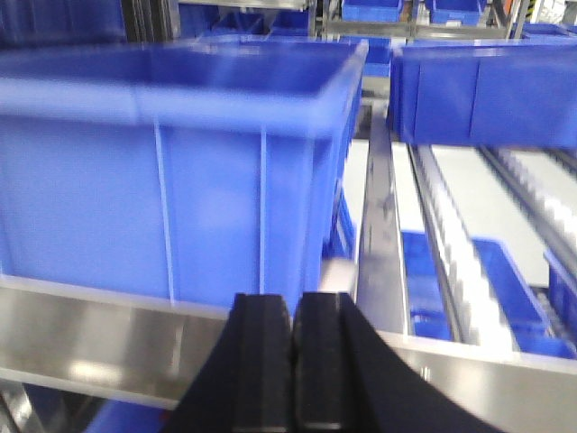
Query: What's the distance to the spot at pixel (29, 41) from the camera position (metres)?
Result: The spot at pixel (29, 41) is at a depth of 0.820 meters.
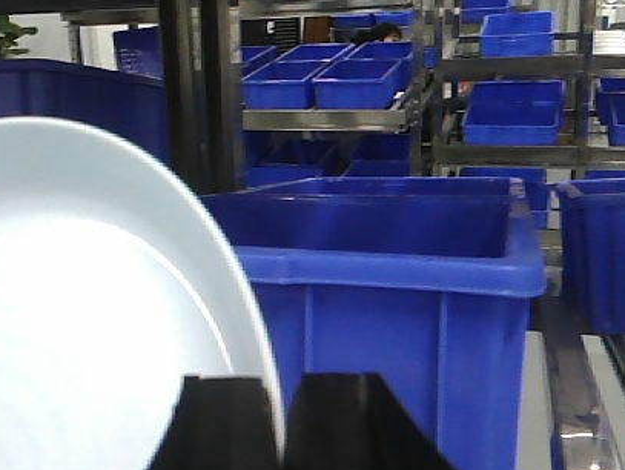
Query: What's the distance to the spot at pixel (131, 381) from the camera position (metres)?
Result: The spot at pixel (131, 381) is at a depth of 0.162 meters.
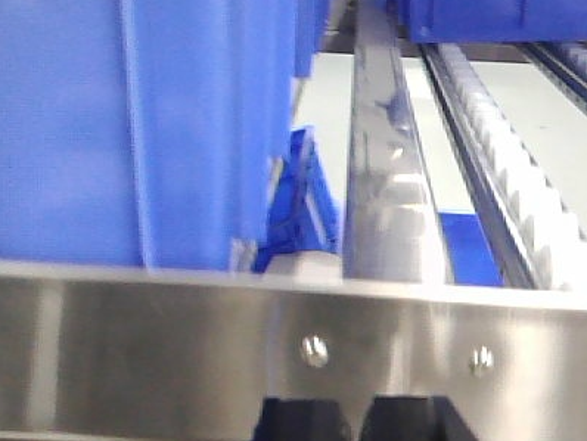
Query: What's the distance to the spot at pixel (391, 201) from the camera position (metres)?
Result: The spot at pixel (391, 201) is at a depth of 0.338 meters.
